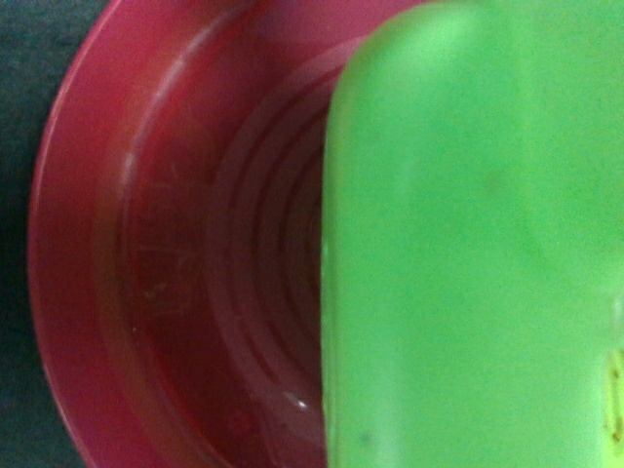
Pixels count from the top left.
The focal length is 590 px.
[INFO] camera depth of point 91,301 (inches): 5.6
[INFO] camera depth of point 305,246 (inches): 6.0
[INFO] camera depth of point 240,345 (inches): 6.0
